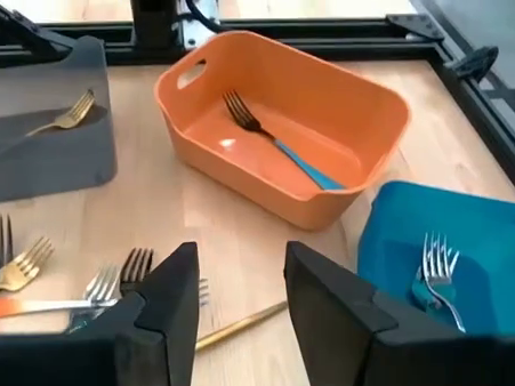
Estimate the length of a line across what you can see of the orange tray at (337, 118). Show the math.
Physical span ≈ 15.4 cm
Opposite edges: (235, 190), (309, 55)
Span in pixels = √((309 - 235)² + (190 - 55)²) = 154 px
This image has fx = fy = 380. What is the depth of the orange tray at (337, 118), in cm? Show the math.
Depth = focal length × physical span / span in pixels = 380 × 15.4 / 154 = 38.0 cm
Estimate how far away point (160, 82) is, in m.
0.335
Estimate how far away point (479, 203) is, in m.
0.285
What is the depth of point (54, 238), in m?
0.330
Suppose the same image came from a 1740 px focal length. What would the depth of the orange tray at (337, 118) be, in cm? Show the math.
Depth = focal length × physical span / span in pixels = 1740 × 15.4 / 154 = 174.0 cm
